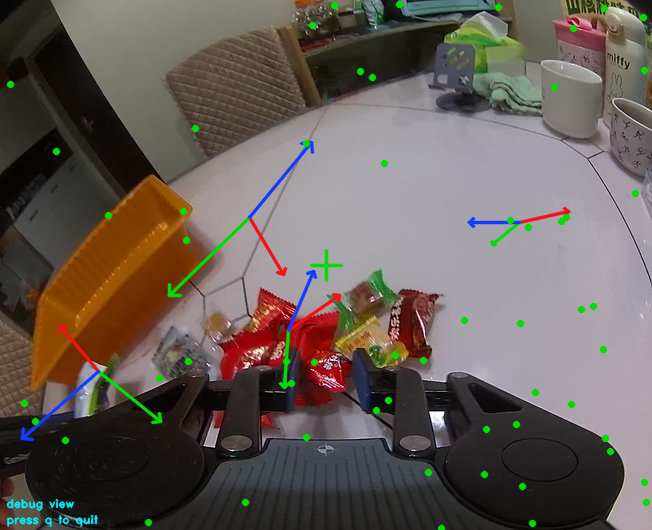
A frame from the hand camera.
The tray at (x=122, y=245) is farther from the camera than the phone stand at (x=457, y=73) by 7 centimetres.
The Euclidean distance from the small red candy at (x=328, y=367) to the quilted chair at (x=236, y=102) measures 106 centimetres.
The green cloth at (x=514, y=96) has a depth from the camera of 30 centimetres.
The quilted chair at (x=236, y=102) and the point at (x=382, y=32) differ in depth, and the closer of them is the point at (x=382, y=32).
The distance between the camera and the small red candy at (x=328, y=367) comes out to 16 centimetres.
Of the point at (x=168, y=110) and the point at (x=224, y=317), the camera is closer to the point at (x=224, y=317).
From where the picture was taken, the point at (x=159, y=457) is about 5 centimetres away.
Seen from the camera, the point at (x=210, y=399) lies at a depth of 9 centimetres.
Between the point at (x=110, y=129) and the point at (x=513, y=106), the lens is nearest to the point at (x=513, y=106).
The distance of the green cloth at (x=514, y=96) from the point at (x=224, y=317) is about 44 centimetres.
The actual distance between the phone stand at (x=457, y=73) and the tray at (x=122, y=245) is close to 53 centimetres.
